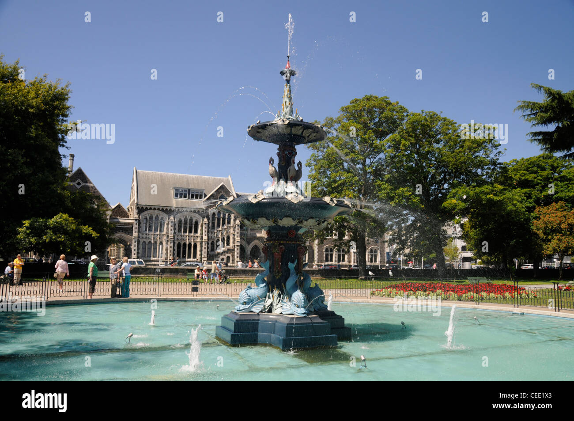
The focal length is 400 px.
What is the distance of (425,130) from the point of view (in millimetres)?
38000

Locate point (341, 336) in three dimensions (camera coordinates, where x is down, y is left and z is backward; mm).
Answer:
(3082, -1335, -9742)

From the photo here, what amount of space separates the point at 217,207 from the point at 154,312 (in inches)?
202

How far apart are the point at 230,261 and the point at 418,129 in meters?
34.6

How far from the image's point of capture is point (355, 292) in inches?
932

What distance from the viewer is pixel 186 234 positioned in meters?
63.3

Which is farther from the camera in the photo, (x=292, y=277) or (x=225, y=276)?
(x=225, y=276)

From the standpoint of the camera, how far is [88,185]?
57938 millimetres

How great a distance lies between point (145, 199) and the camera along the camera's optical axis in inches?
2405

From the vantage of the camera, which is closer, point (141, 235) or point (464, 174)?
point (464, 174)

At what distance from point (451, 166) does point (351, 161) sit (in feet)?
30.6

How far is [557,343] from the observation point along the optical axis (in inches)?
376

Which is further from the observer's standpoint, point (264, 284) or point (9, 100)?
point (9, 100)

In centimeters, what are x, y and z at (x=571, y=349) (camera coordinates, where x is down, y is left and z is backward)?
(312, -638, -894)

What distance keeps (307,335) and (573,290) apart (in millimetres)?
23112

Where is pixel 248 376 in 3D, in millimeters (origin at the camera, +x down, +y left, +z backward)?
(2652, 610, -6355)

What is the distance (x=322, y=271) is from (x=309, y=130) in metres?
30.2

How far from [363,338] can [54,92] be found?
31.7 m

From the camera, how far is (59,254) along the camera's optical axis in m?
31.5

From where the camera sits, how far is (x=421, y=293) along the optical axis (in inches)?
804

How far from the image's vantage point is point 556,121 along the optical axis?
1145 inches
